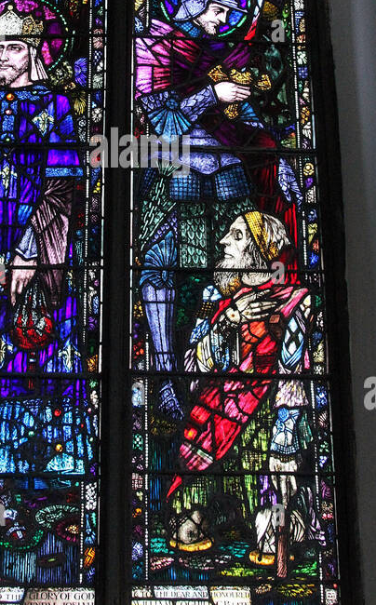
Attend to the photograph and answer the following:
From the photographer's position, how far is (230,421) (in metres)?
2.98

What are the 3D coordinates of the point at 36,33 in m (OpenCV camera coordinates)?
(-0.47, -0.85, 3.29)

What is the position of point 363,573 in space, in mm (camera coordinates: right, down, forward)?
(452, 697, 2884)

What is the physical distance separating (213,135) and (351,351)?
76 cm

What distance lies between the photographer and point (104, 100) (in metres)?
3.22

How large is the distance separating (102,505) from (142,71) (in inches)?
51.3

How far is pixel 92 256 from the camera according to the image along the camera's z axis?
308cm

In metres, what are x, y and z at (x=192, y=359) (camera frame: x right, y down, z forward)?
(0.01, 0.16, 3.02)

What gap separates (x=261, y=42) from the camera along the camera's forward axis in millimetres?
3336

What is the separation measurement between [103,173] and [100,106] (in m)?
0.23

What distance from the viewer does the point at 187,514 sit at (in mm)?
2904

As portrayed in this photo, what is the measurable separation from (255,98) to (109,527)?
1.35m

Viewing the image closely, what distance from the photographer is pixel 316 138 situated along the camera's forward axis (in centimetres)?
326

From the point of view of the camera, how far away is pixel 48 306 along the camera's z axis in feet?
9.97

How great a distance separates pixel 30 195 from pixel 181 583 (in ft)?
3.79

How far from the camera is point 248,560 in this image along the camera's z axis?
2.89 metres

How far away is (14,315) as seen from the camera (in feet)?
9.93

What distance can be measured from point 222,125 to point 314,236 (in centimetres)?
44
